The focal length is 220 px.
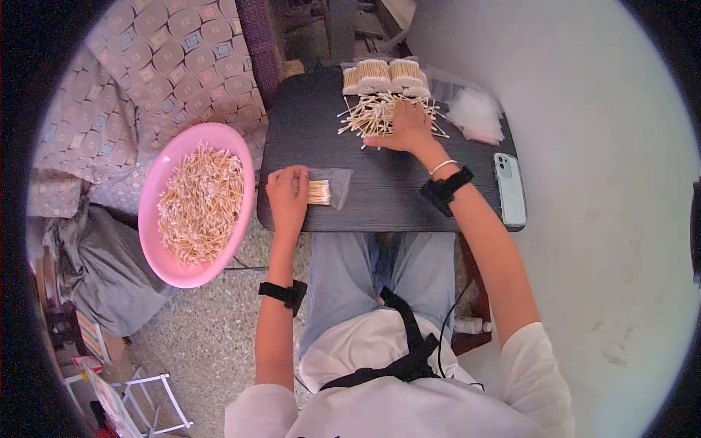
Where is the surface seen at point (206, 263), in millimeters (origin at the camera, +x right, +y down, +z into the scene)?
(-335, 65, 374)

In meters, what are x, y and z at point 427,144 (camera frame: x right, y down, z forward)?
(0.089, -0.129, 0.305)

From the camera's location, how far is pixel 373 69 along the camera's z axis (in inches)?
14.74

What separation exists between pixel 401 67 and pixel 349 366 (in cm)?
60.9

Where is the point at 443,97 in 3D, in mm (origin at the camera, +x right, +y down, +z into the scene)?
(180, -317, 437)

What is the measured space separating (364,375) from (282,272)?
0.23 meters

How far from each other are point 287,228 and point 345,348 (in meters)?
0.24

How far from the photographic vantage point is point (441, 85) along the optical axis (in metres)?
0.44

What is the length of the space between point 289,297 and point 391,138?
12.17 inches

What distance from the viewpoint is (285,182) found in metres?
0.35

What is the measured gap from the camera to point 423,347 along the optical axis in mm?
377

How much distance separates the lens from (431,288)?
0.47m

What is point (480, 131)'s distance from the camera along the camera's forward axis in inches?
16.65

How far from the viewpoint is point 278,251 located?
13.22 inches

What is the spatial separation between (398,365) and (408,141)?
378 mm

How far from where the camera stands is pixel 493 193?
419 mm

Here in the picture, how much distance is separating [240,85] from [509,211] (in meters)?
0.65

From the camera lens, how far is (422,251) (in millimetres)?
492
